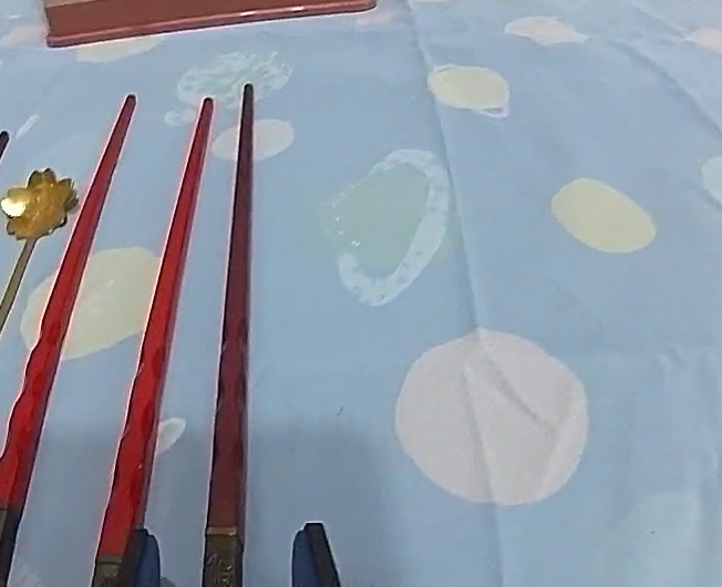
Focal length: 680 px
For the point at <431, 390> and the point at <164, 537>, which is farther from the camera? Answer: The point at <431, 390>.
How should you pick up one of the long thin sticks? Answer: I should close my gripper gently across its thicker end and lift it without bumping the sticks beside it.
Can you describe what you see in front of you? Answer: I see several slender red and dark chopstick-like sticks and a gold flower-shaped utensil lying on a patterned cloth, with the edge of a reddish-brown object at the top and my gripper tips at the bottom.
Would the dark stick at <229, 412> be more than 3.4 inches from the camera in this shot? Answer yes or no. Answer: Yes.
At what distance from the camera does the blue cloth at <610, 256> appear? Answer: About 7.7 inches.
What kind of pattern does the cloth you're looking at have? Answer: It has scattered rounded spots in pale pink, cream and green on a light blue background.
